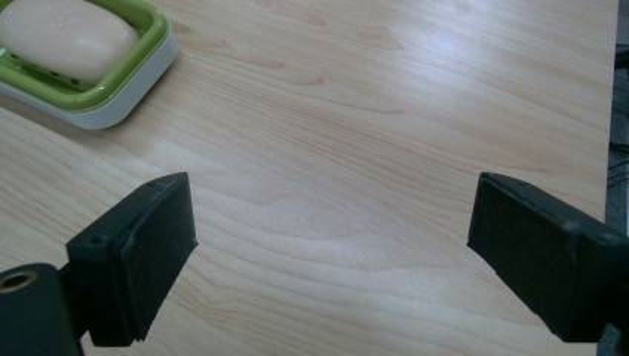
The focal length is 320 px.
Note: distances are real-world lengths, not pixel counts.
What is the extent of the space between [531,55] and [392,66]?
4.58 inches

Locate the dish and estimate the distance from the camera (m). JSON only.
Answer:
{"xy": [112, 92], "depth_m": 0.191}

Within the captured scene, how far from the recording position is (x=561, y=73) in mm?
252

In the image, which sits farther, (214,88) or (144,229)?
(214,88)

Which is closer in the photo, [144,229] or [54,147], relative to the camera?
[144,229]

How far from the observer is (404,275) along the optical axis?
0.184m

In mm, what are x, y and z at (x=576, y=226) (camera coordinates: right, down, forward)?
(54, 10, 66)

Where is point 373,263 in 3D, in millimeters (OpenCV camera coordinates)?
(35, 49, 186)

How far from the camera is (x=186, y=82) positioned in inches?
9.27

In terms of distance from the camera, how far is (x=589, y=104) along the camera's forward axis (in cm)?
24.0

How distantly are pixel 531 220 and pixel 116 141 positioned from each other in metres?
0.232

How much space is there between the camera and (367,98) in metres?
0.235

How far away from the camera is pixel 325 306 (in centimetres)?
17.6

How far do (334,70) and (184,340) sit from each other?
202 mm

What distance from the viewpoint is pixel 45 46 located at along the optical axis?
0.199m

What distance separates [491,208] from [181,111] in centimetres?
20.5

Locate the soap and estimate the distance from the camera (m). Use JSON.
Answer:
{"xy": [63, 37], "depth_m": 0.201}

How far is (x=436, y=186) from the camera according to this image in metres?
0.208

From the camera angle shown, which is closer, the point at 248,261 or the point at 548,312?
the point at 548,312
